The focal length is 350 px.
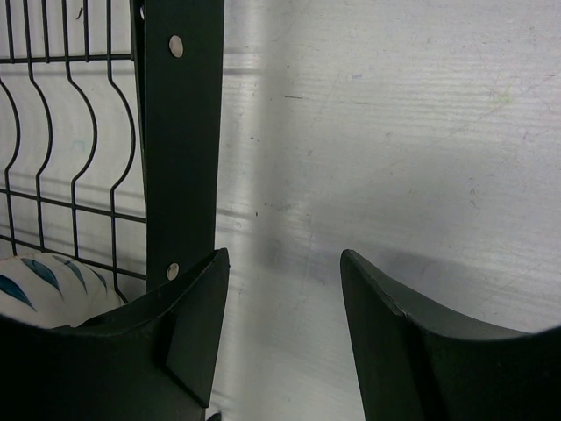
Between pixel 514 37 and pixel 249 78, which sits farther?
pixel 249 78

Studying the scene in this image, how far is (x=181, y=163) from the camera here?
0.147 meters

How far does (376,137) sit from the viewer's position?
159mm

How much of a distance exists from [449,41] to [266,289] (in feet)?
0.494

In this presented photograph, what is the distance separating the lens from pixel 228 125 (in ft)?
0.623

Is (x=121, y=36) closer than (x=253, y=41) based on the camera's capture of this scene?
No

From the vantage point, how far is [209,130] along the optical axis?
16.0cm

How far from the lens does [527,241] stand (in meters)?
0.143

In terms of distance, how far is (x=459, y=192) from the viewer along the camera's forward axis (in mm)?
150

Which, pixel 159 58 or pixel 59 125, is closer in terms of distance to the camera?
pixel 159 58

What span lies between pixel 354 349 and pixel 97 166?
0.689 ft

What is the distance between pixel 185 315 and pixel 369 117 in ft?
0.393

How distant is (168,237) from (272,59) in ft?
0.331

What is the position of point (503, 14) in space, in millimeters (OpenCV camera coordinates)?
(84, -78, 133)

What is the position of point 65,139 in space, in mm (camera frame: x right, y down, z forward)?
(-160, -55, 246)

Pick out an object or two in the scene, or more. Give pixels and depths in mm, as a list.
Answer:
- striped bowl (44,284): 173 mm

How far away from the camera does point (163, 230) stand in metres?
0.146

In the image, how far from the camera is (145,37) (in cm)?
11.9
